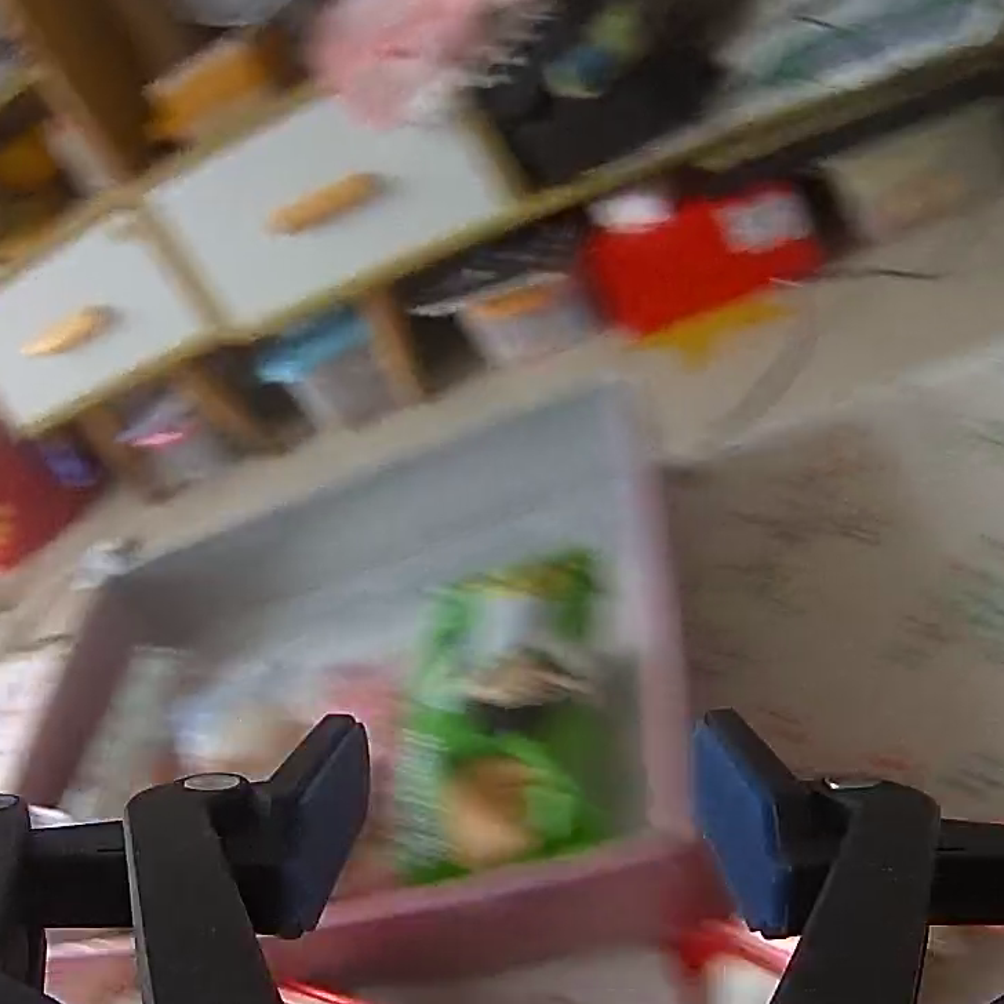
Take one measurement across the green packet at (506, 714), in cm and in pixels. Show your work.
Real size ~ 5.7 cm
Edges: (402, 720), (606, 710)
Apparent size = sqrt((606 - 402)**2 + (720 - 710)**2) = 204 px
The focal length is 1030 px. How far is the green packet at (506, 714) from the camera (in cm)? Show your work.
Distance from the camera = focal length * real size / apparent size = 1030 * 5.7 / 204 = 28.8 cm
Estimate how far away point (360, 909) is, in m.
0.235
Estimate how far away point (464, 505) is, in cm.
39.8
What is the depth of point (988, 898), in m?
0.081
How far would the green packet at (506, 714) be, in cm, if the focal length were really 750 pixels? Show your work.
Distance from the camera = focal length * real size / apparent size = 750 * 5.7 / 204 = 21.0 cm
